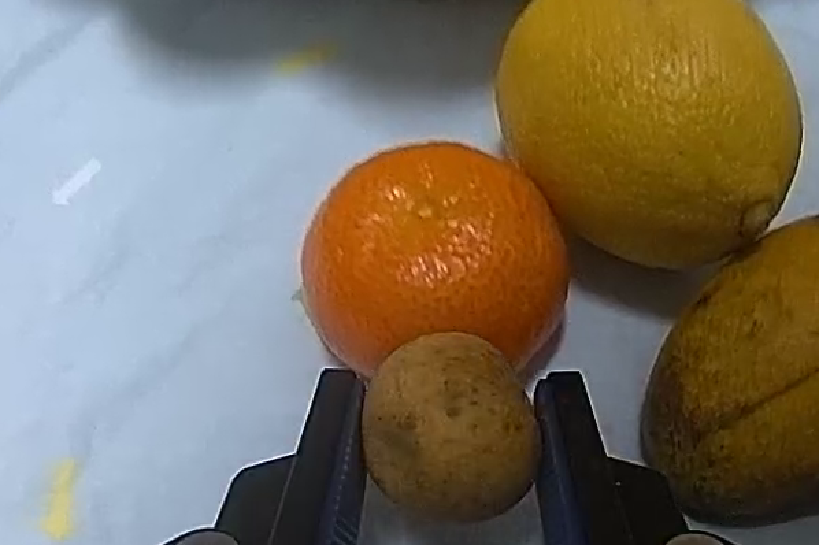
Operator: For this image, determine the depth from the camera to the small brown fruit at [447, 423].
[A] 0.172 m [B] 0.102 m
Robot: B
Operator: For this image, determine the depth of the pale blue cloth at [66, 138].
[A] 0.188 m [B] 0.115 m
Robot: A
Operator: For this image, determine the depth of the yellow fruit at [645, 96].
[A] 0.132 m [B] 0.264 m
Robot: A
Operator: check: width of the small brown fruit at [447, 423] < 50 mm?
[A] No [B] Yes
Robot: B
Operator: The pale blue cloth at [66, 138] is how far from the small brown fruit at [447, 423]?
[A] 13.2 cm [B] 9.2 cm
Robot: A
